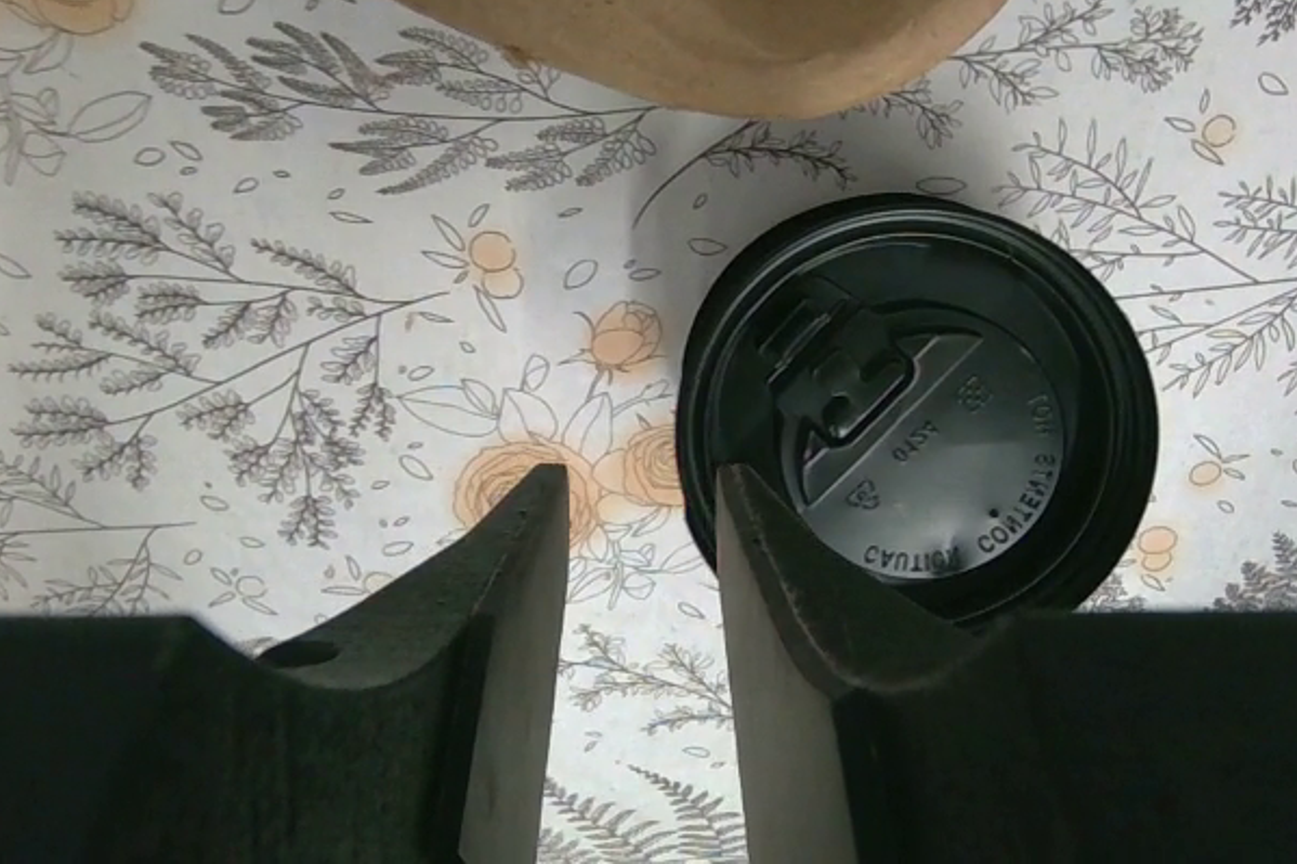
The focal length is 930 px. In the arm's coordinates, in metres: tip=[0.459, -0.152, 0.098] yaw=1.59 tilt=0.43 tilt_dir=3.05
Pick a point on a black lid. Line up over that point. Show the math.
Black lid: pixel (914, 367)
Spot straight below the gripper: (633, 283)
Offset right in the picture ≈ 0.055 m
Offset up in the picture ≈ 0.000 m
Picture right, in the arm's axes = (cos(yaw), sin(yaw)) = (cos(1.59), sin(1.59)) = (-0.019, 1.000)
Picture up, in the arm's axes = (-sin(yaw), cos(yaw)) = (-1.000, -0.019)
Move = offset right × picture right + offset up × picture up = 0.055 × (-0.019, 1.000) + 0.000 × (-1.000, -0.019) = (-0.001, 0.055) m
Target = tip + move = (0.459, -0.152) + (-0.001, 0.055) = (0.458, -0.097) m
Distance to move = √((-0.001)² + 0.055²) = 0.055 m
Lined up before moving (within 0.02 m)? 0.055 ≥ 0.02, so no
